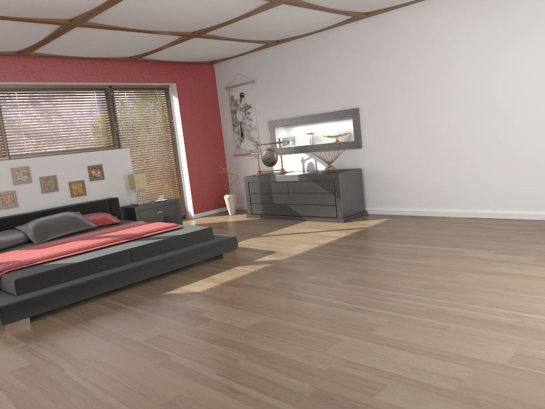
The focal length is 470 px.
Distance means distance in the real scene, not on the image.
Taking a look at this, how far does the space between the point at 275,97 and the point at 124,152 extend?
7.53 feet

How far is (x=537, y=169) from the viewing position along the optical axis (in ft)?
15.4

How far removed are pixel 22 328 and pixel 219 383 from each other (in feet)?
5.97

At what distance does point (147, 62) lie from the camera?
6849 millimetres

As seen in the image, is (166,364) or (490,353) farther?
(166,364)

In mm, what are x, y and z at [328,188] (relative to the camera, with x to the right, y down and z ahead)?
(689, -194, 5843)

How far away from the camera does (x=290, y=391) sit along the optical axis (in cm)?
208

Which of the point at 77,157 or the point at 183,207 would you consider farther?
the point at 183,207

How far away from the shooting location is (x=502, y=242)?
410 centimetres

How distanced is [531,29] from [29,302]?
4.97 m

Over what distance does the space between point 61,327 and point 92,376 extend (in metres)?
0.93

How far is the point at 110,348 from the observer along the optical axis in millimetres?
2764

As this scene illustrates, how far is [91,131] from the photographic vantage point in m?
6.46

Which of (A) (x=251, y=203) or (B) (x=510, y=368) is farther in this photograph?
(A) (x=251, y=203)

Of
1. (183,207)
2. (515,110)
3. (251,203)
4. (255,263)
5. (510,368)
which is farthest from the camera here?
(183,207)

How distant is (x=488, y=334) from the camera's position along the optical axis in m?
2.41

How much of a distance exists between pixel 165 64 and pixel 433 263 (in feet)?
16.7

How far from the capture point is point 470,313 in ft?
8.80

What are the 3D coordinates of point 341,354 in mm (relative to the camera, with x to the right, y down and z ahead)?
(349, 753, 2371)

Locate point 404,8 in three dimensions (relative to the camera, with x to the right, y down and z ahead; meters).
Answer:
(1.50, -2.22, 5.35)

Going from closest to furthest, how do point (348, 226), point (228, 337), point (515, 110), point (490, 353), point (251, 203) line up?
point (490, 353)
point (228, 337)
point (515, 110)
point (348, 226)
point (251, 203)

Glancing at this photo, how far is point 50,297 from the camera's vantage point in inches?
135

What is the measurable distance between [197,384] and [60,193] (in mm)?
4426
